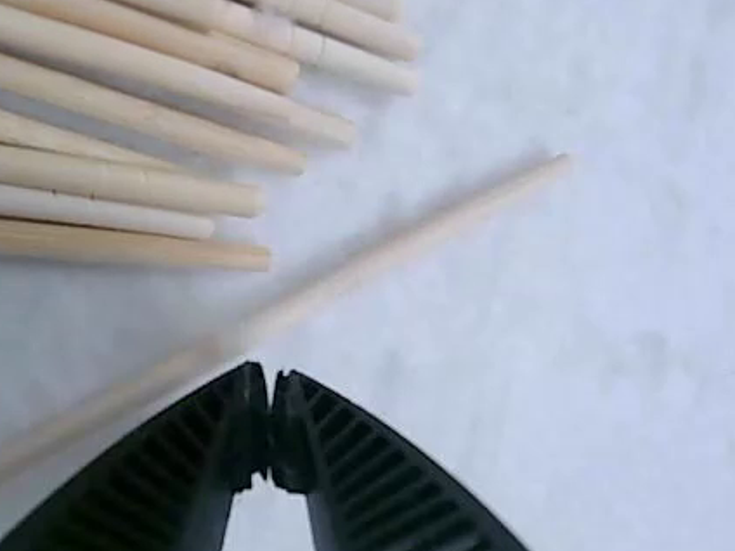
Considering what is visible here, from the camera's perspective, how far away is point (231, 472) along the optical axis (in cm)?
12.0

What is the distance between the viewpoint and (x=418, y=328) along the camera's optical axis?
19.1 centimetres

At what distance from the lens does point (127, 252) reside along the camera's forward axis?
15.9 centimetres

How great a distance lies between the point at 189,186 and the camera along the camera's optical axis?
163mm

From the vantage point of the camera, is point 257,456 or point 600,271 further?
point 600,271

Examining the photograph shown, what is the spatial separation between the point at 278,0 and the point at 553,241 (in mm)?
91

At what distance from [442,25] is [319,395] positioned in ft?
0.357

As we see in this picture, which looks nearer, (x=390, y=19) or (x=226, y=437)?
(x=226, y=437)

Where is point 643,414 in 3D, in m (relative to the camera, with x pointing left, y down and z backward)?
(-0.073, 0.037, -0.217)

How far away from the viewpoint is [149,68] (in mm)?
161

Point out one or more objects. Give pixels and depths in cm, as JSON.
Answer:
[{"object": "stray chopstick", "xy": [411, 239], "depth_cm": 19.0}]

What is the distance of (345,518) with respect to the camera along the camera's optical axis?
10.0cm

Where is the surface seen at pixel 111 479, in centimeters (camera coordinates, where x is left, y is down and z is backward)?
(3.5, 2.8, -10.5)

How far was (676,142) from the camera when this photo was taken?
222 mm

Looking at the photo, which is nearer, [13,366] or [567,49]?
[13,366]

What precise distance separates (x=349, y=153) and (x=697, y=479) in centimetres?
13.2

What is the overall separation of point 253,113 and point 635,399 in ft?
0.412

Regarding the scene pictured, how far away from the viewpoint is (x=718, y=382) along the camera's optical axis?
0.228m
